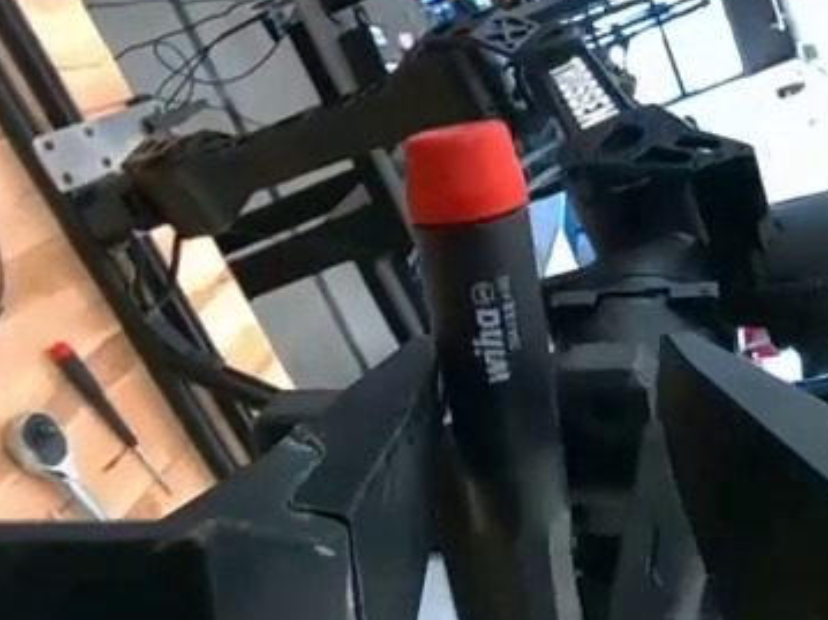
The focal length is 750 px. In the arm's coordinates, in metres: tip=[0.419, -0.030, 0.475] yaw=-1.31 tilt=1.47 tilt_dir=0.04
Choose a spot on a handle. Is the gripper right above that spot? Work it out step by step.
Handle: at (480, 326)
Where the gripper would land: left of the picture
Gap right in the picture ≈ -0.017 m, ignoring height (the point only appears right of the landing spot because of the viewpoint)
Gap up in the picture ≈ -0.007 m
Picture right, in the arm's axes = (cos(yaw), sin(yaw)) = (cos(-1.31), sin(-1.31)) = (0.258, -0.966)
Picture up, in the arm's axes = (-sin(yaw), cos(yaw)) = (0.966, 0.258)
Move = gap right × picture right + gap up × picture up = -0.017 × (0.258, -0.966) + (-0.007) × (0.966, 0.258) = (-0.011, 0.015) m
New position = tip + move = (0.419, -0.030) + (-0.011, 0.015) = (0.408, -0.015) m
Length of the move = √((-0.011)² + 0.015²) = 0.019 m
Lined up (within 0.02 m)? 0.019 < 0.02, so yes
